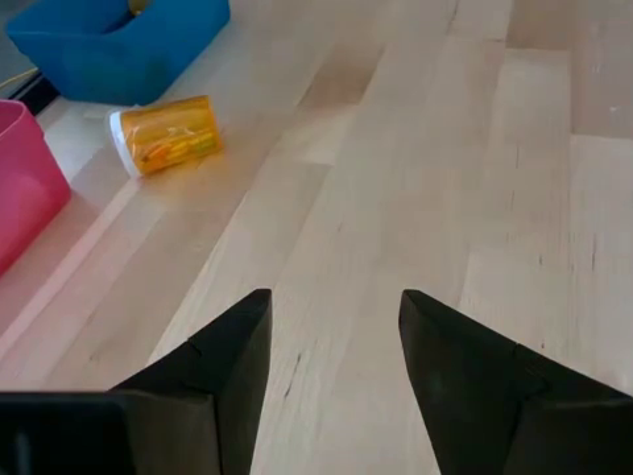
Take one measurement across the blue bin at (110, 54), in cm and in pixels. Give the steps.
Physical span ≈ 15.0 cm
Opposite edges: (23, 52), (199, 52)
Apparent span = 199 - 23 = 176 px
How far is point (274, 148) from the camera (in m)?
0.313
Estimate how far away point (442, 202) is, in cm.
25.8
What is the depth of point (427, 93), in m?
0.329
